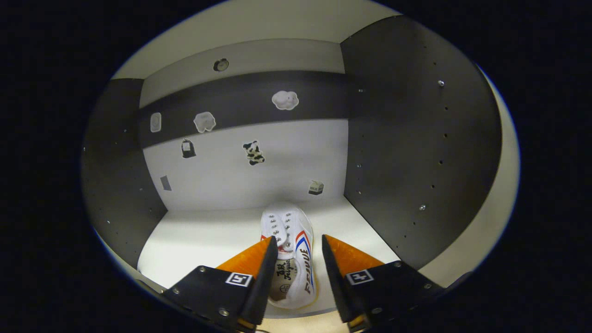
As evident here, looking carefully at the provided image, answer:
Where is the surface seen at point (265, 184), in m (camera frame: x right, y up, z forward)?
(-0.071, -0.039, 0.332)

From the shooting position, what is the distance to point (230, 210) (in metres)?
0.338

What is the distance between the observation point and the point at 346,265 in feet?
0.266

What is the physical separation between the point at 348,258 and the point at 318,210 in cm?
24.4

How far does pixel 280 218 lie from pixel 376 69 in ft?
1.103

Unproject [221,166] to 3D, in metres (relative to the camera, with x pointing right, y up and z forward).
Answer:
(-0.164, 0.009, 0.290)

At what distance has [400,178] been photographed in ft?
0.555

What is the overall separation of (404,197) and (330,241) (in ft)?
0.422

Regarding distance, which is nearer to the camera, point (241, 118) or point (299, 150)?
point (241, 118)

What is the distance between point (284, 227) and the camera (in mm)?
221

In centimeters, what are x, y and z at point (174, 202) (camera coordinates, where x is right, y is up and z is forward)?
(-34.3, -10.5, 29.5)

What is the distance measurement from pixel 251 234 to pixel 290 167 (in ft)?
0.606

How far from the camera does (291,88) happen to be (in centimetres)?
25.1

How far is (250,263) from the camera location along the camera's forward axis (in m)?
0.089

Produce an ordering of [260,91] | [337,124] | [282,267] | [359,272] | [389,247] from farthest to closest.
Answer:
[337,124]
[260,91]
[389,247]
[282,267]
[359,272]

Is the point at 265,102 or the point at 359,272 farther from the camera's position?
the point at 265,102

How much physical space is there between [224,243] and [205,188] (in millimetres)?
155

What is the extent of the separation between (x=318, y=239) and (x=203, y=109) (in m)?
0.367

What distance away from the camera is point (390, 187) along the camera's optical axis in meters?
0.195

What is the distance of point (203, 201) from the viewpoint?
315mm

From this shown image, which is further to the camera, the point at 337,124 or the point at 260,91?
the point at 337,124

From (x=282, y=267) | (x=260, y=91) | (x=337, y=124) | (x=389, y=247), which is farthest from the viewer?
(x=337, y=124)

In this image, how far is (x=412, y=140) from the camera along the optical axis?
136mm
